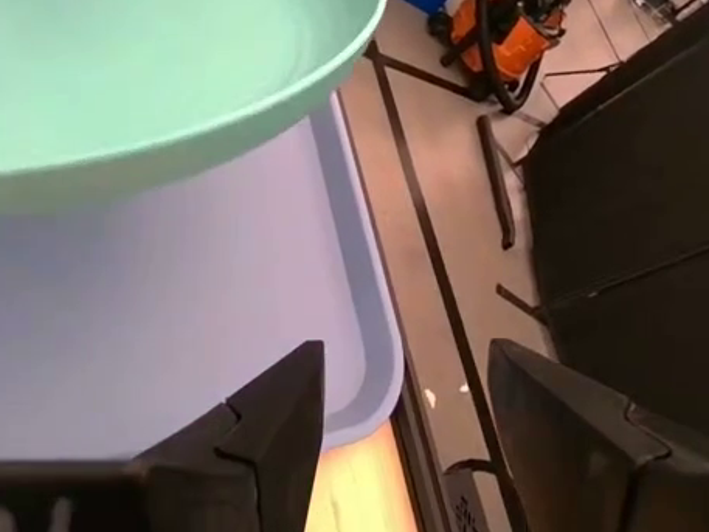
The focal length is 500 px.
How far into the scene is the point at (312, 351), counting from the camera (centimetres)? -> 9.9 centimetres
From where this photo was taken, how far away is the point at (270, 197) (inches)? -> 14.9 inches
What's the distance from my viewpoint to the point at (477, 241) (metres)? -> 2.147 metres
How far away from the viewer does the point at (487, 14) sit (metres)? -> 2.435 metres
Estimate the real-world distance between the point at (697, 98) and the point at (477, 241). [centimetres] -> 100.3 centimetres
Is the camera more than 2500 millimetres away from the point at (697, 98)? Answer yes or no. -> No
